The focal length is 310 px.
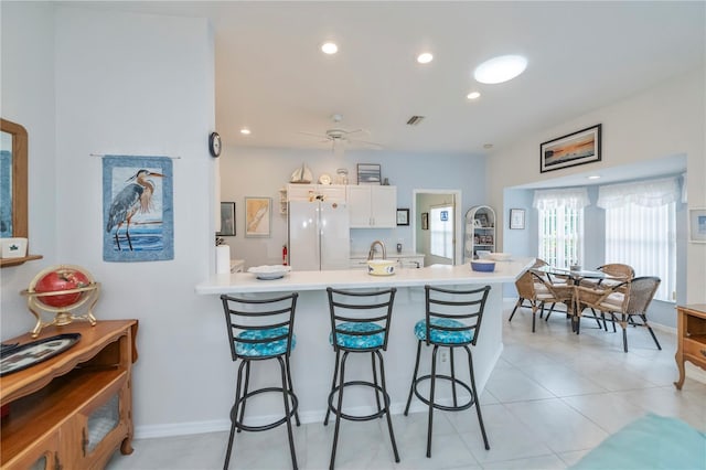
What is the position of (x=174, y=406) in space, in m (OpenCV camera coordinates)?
(-1.19, 1.14, 2.06)

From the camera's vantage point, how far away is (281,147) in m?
4.96

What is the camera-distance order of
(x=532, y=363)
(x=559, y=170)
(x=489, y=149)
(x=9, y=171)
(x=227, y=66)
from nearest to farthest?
(x=9, y=171) < (x=227, y=66) < (x=532, y=363) < (x=559, y=170) < (x=489, y=149)

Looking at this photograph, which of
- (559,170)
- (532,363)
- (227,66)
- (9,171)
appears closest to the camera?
(9,171)

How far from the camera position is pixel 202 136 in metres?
2.05

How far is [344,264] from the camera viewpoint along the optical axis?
4512mm

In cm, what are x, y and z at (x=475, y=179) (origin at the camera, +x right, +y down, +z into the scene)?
(228, -103, 573)

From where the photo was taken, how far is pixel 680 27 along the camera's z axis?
2072mm

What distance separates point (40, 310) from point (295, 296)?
144cm

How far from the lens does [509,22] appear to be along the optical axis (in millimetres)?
2018

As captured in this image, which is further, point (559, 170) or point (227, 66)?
point (559, 170)

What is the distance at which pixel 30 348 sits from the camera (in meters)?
1.40

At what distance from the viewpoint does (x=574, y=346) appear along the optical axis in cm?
362

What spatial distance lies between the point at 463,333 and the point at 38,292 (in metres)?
2.38

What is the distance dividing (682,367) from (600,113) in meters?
2.62

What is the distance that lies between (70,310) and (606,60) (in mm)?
4110

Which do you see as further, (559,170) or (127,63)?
(559,170)

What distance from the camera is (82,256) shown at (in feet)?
6.37

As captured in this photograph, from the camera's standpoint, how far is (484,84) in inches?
112

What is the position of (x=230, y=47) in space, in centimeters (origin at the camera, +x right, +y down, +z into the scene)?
(-92, -140, 232)

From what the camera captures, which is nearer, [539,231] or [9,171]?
[9,171]

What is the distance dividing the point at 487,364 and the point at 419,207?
5.17m

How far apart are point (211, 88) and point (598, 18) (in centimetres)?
256
